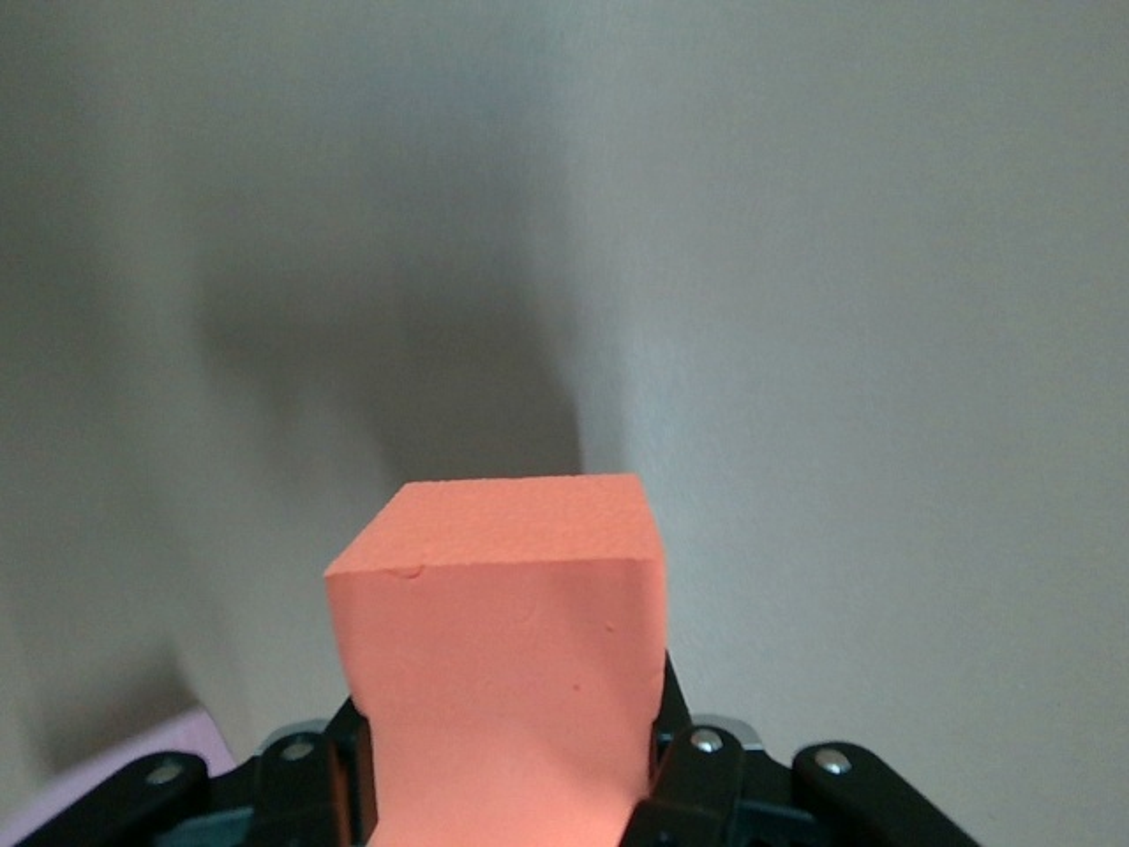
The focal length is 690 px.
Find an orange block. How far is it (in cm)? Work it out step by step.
Pixel: (500, 604)
Edge pixels: (343, 660), (662, 660)
Size in the image = 662 - 343 = 319 px
Physical size ~ 5.8 cm
Distance from the camera = focal length * physical size / size in the image = 690 * 5.8 / 319 = 12.5 cm
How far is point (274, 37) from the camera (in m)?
0.23
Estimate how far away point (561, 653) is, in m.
0.12
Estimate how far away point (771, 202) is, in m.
0.24
